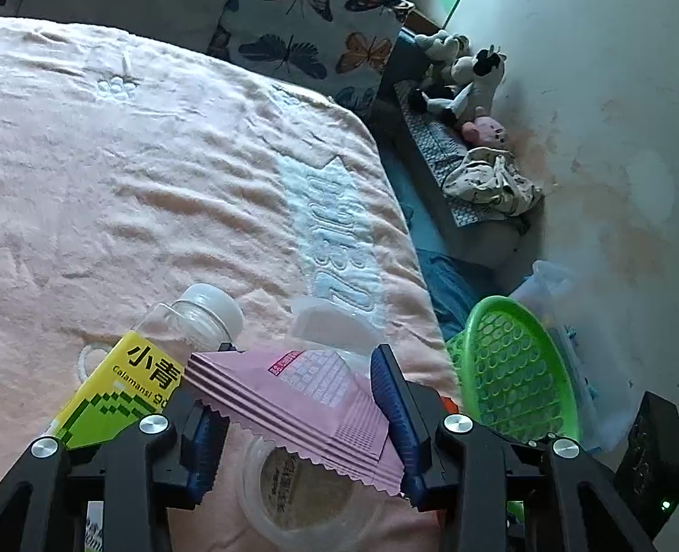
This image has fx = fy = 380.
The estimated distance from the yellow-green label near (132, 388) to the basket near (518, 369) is 51 cm.
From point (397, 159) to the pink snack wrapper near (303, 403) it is 127 cm.
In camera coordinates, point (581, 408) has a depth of 61 cm.
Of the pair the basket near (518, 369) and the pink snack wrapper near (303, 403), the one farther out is the basket.
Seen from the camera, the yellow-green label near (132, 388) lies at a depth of 14 cm.
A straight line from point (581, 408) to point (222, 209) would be 73 cm long.
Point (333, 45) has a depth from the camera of 97 cm.
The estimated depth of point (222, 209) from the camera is 28 cm.
